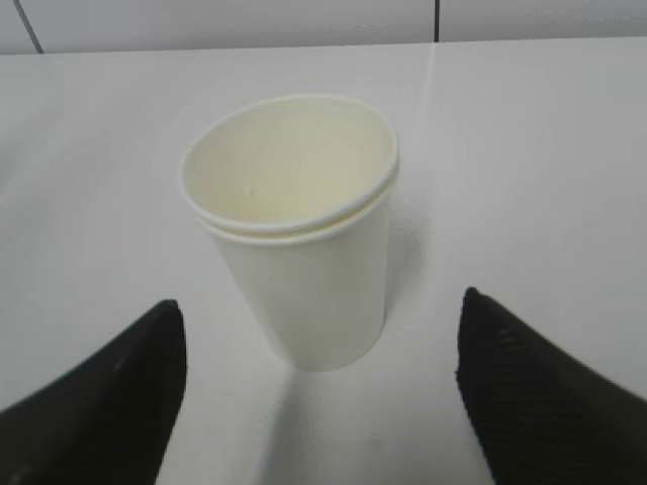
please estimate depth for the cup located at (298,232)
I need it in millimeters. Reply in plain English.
Estimated at 144 mm.
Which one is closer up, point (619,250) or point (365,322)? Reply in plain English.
Point (365,322), by the look of it.
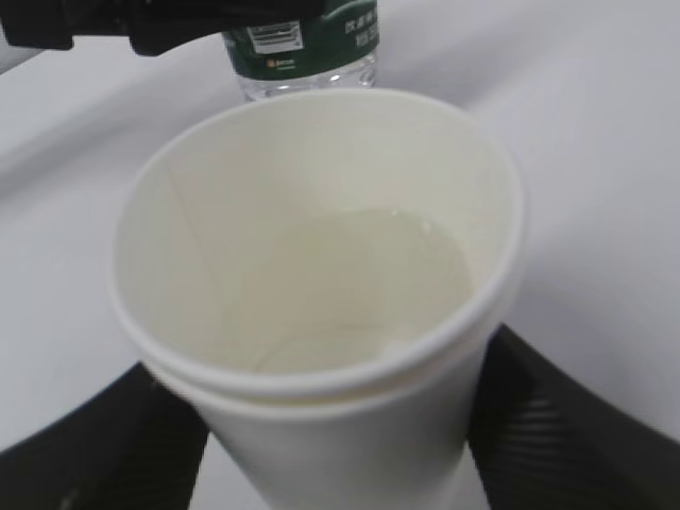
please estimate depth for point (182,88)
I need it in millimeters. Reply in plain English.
Estimated at 432 mm.
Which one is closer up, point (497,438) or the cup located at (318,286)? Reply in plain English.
Point (497,438), by the look of it.
